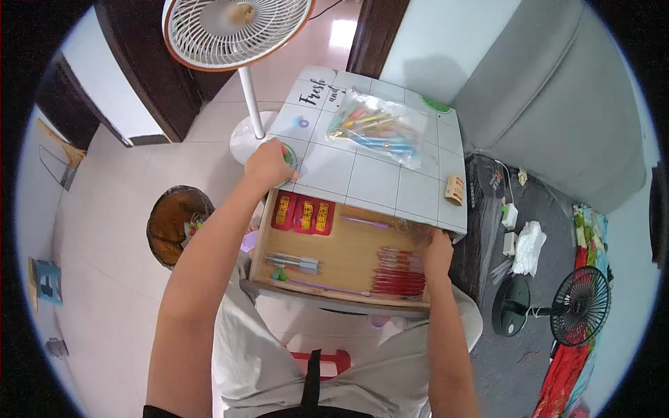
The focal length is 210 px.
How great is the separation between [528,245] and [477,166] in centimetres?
27.3

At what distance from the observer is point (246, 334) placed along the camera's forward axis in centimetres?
31.9

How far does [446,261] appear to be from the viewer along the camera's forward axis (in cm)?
39.7

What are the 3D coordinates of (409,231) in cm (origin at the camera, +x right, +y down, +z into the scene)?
(18.1, 4.1, 53.7)

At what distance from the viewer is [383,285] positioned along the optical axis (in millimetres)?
491

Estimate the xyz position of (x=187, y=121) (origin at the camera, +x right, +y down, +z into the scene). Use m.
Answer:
(-0.837, -0.518, 0.861)

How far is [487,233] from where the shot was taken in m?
0.44

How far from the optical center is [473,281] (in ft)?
1.47

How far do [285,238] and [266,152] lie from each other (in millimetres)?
230

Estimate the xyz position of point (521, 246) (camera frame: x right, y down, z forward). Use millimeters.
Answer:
(458, 79, 394)

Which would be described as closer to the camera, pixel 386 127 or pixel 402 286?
pixel 386 127

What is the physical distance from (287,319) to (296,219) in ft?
1.48

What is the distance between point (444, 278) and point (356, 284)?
0.21 meters

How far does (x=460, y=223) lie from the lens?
43.1cm

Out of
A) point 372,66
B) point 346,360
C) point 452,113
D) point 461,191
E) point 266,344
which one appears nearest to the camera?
point 266,344

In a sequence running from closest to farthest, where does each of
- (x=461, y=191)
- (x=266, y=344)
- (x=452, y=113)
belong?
(x=266, y=344) → (x=461, y=191) → (x=452, y=113)

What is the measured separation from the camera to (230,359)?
0.28 metres

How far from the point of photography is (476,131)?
0.48m

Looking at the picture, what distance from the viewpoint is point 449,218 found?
427 mm

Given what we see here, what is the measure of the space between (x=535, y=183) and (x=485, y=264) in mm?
418

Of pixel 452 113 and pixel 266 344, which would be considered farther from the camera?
pixel 452 113

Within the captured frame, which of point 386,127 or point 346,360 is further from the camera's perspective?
point 346,360

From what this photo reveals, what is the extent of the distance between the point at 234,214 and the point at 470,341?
49.6 cm
